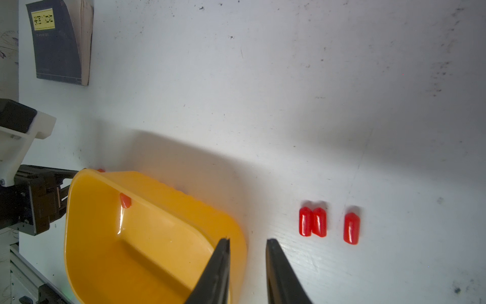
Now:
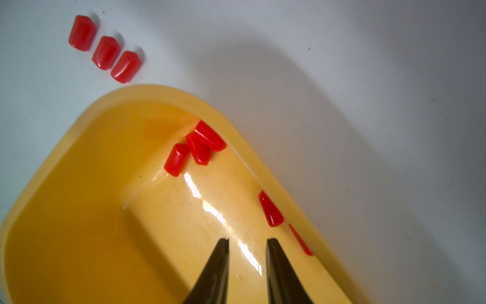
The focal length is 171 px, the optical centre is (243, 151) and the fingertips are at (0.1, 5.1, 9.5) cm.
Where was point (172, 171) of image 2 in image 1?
[128, 204]
